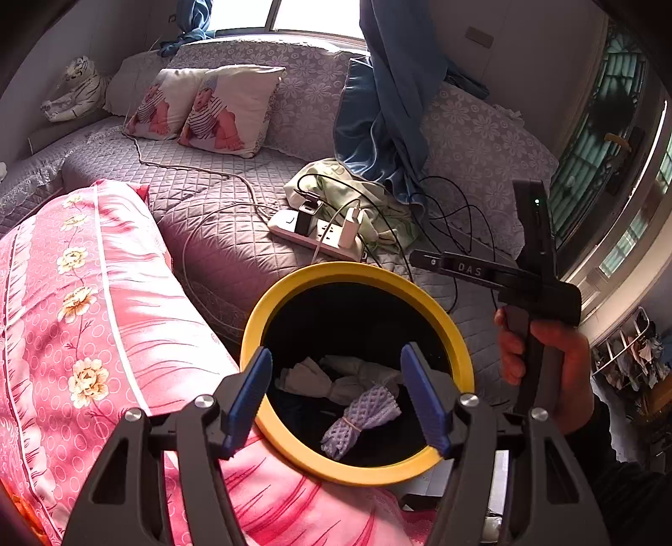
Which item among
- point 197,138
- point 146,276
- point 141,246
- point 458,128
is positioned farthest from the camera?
point 197,138

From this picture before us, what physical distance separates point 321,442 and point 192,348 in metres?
0.241

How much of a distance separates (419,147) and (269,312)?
2.141 ft

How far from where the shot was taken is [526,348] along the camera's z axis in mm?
170

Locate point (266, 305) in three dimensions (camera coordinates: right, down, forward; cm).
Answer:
(-7.5, 2.2, 27.1)

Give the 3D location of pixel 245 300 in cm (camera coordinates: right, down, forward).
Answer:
(-17.7, 2.8, 48.2)

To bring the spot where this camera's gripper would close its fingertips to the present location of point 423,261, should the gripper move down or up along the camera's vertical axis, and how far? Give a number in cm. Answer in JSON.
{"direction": "up", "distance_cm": 6.0}

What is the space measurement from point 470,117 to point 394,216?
1.681 feet

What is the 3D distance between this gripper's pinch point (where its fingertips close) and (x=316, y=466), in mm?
122

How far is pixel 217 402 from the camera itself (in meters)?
0.077

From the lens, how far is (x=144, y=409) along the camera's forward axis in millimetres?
138

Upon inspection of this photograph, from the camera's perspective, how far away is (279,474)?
6.22 inches

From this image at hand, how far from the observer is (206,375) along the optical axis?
0.676 ft

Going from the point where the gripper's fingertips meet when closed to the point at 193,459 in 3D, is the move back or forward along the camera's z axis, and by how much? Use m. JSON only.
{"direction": "back", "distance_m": 0.080}

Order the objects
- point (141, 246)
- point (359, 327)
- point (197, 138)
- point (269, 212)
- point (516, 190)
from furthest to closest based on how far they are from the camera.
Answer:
point (197, 138) > point (269, 212) > point (359, 327) > point (141, 246) > point (516, 190)

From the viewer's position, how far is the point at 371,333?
388 mm

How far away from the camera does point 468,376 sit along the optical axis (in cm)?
27.6

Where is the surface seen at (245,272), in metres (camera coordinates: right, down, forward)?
(-0.169, -0.024, 0.458)

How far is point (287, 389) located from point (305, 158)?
80.6 centimetres

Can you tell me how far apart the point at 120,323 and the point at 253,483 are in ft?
0.599

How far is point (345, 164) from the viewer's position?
657mm

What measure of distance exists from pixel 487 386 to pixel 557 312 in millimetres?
325

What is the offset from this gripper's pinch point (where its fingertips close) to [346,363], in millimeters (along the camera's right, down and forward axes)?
(18, 99, 301)

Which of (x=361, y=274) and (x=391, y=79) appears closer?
(x=361, y=274)

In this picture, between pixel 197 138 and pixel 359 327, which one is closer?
pixel 359 327

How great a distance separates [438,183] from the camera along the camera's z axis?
774mm
